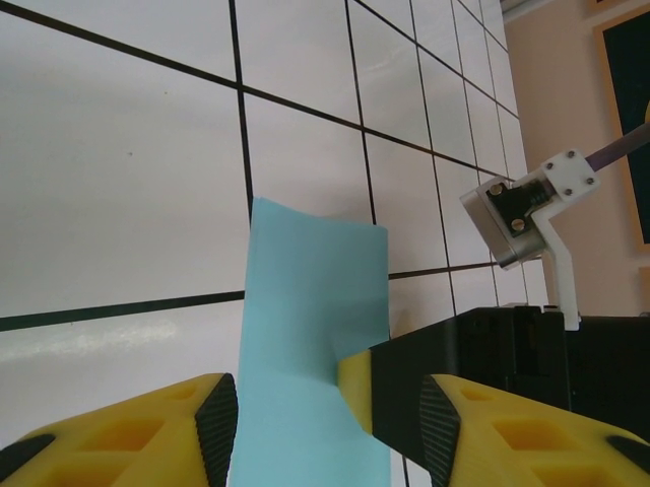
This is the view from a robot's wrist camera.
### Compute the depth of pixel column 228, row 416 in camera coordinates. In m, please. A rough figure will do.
around 0.09 m

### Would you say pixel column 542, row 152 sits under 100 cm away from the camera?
yes

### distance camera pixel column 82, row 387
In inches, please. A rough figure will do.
around 5 in

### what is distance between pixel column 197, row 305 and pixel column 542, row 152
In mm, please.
around 598 mm

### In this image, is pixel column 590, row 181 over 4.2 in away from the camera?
yes

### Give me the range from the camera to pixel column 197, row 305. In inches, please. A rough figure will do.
around 6 in

